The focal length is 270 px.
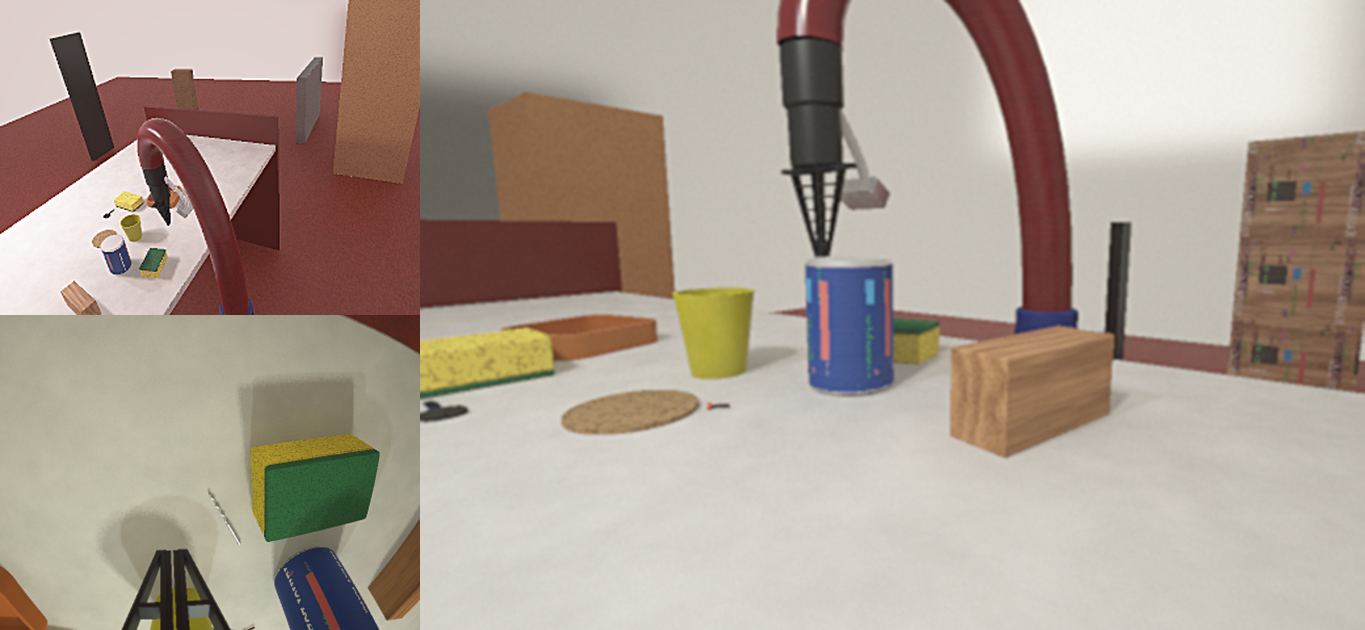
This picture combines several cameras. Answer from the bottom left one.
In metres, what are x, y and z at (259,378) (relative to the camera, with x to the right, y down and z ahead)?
(0.033, -0.062, 0.166)

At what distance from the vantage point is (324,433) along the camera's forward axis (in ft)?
0.627

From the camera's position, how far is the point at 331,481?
16.5cm

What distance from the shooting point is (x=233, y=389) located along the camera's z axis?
0.548 feet

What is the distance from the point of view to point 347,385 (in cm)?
17.6

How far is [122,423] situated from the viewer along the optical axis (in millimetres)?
164

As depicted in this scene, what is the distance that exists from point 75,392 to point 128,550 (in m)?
0.135

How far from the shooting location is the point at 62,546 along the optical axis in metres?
0.199

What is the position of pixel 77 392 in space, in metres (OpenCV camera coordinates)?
(-0.081, -0.053, 0.150)

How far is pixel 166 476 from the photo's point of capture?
186mm

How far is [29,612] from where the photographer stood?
0.212 meters

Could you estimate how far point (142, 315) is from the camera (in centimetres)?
13.7

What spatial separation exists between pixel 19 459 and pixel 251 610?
11.17 inches

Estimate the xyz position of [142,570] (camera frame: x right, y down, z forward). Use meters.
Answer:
(-0.060, 0.088, 0.224)
